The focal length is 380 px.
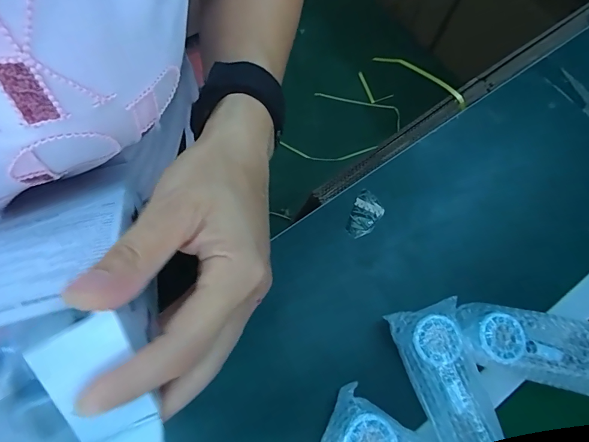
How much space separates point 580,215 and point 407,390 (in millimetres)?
441

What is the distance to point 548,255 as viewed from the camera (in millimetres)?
642

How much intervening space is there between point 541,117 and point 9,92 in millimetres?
740

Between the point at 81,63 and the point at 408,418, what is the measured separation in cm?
48.2

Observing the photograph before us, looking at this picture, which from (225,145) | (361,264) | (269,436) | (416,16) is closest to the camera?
(225,145)

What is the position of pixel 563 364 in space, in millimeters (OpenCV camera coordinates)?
(313, 167, 459)

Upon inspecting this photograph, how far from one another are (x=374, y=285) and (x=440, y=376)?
136mm

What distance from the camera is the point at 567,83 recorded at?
0.665 m

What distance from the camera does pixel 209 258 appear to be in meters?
0.170

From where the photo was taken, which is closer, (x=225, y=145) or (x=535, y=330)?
(x=225, y=145)

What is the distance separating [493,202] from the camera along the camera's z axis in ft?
2.216

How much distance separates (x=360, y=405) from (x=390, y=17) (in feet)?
5.473

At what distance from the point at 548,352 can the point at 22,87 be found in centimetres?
55.1

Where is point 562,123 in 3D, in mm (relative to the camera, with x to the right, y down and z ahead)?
(455, -165, 665)

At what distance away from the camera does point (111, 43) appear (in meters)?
0.144

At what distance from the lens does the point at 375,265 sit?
21.03 inches

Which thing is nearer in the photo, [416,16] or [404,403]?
[404,403]

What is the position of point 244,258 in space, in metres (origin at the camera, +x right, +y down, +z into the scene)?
(-0.022, 0.016, 0.169)

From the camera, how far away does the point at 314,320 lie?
0.525m

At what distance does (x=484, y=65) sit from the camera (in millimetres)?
1317

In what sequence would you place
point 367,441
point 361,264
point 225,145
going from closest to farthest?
1. point 225,145
2. point 367,441
3. point 361,264

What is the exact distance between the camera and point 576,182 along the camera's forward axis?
66.6 centimetres

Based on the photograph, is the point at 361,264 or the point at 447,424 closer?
the point at 447,424
